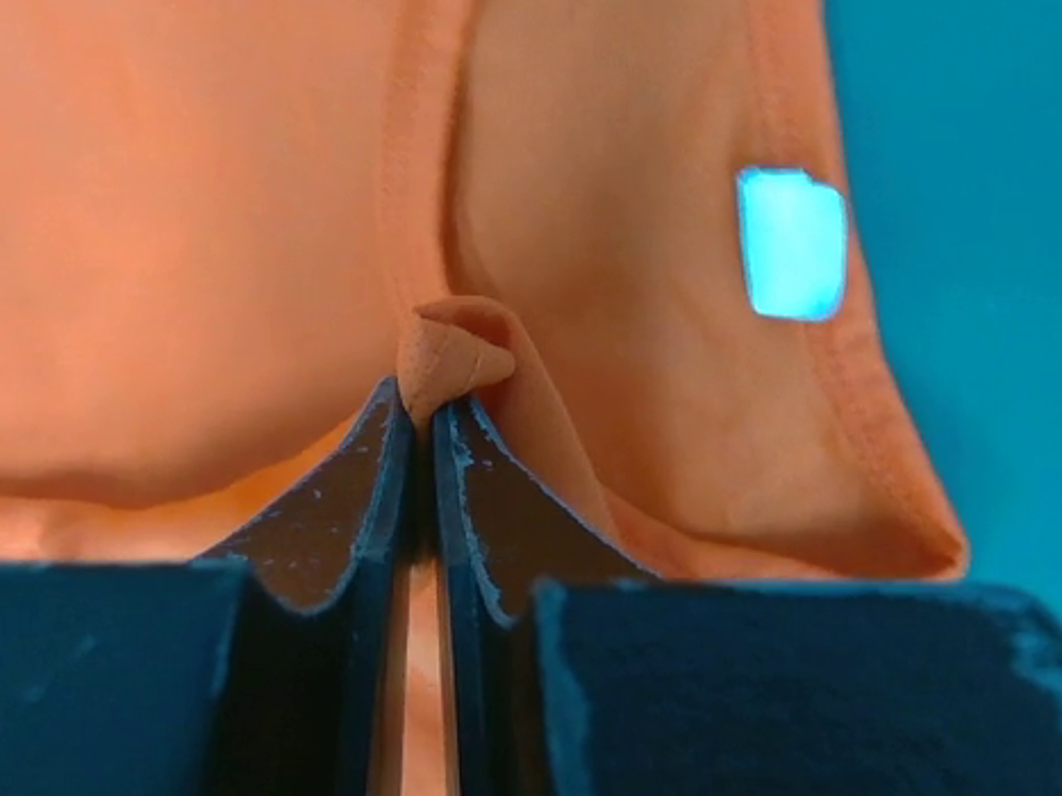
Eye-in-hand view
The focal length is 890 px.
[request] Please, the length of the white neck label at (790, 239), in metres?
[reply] Approximately 0.027 metres.
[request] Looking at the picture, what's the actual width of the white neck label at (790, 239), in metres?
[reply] Approximately 0.018 metres.
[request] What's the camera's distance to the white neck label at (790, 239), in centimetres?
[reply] Approximately 16.1 centimetres.
